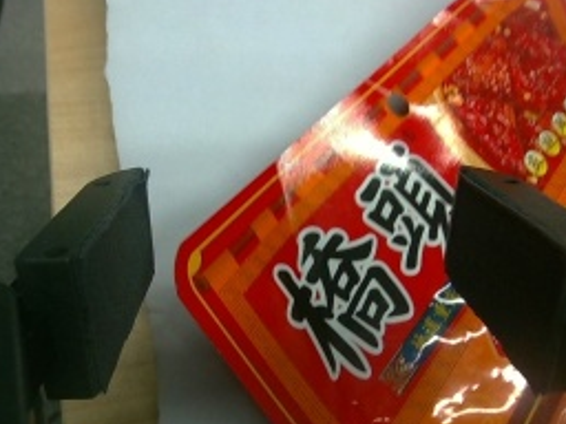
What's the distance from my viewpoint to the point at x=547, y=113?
About 16.3 centimetres.
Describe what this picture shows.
A shiny red and orange food packet with large black Chinese characters outlined in white lies on a pale sheet over a wooden surface, with two black gripper fingers in view.
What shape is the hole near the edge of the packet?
The hole is round.
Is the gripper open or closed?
It is open.
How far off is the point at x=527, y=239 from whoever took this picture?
Approximately 8.2 centimetres.
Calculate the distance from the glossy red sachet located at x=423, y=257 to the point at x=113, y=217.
Roughly 8.0 centimetres.
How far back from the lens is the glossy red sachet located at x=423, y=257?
It's 12.7 centimetres away.
